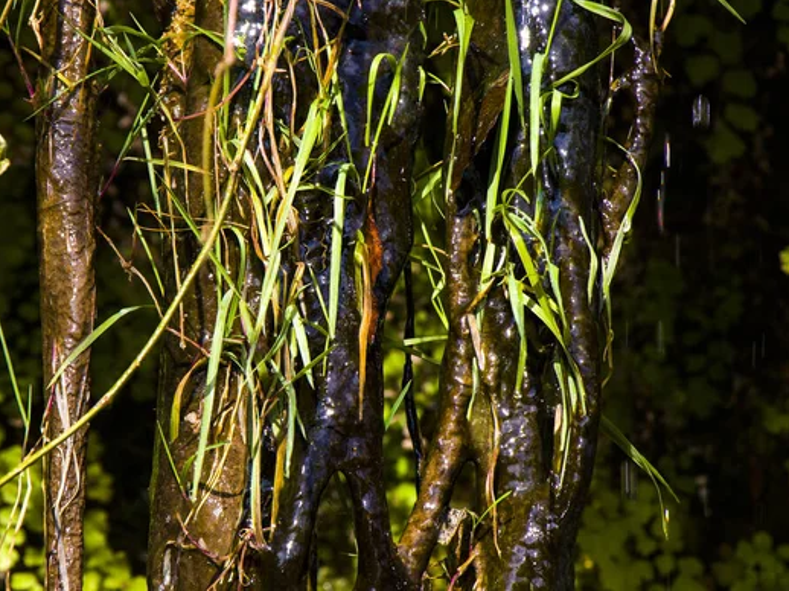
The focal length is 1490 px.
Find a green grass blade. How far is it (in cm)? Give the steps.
Pixel: (210, 386)
Opposite edges: (192, 497), (227, 291)
Size in pixels = sqrt((227 - 192)^2 + (497 - 291)^2) = 209 px
Actual size ≈ 11.5 cm
Distance from the camera = focal length * actual size / size in pixels = 1490 * 11.5 / 209 = 82.0 cm
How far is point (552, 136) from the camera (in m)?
0.882
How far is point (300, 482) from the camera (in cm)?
84.7
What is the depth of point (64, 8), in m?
0.948
